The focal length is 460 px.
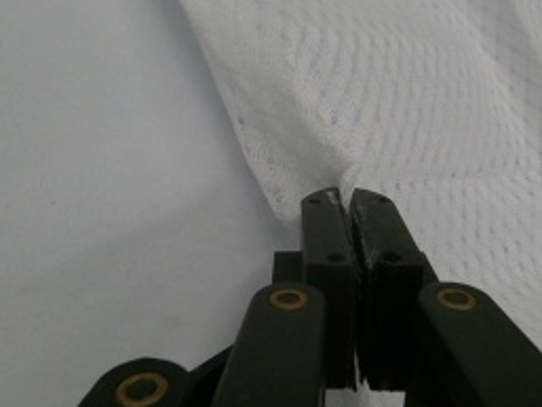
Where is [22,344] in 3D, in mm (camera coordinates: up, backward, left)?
(-29, -96, 51)

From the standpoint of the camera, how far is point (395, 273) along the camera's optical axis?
77mm

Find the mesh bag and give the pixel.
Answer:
(502, 127)

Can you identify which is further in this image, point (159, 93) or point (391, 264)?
point (159, 93)

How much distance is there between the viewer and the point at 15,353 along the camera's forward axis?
95mm

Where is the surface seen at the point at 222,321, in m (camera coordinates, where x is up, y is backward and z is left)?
(-0.028, -0.109, 0.011)

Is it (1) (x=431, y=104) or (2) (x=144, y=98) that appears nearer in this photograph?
(2) (x=144, y=98)

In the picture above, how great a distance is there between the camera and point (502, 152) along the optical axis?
15.7cm

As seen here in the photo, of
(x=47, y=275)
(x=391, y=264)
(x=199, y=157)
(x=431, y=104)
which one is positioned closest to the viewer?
(x=391, y=264)

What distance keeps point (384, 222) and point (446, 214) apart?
55mm

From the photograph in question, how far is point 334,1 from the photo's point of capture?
0.510 ft

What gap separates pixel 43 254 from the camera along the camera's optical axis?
10.3cm

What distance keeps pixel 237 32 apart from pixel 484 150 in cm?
9.1

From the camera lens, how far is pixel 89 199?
0.362ft

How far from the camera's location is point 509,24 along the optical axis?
18.0 cm

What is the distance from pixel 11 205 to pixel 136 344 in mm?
42

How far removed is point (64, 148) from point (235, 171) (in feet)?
0.14

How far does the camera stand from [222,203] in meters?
0.12
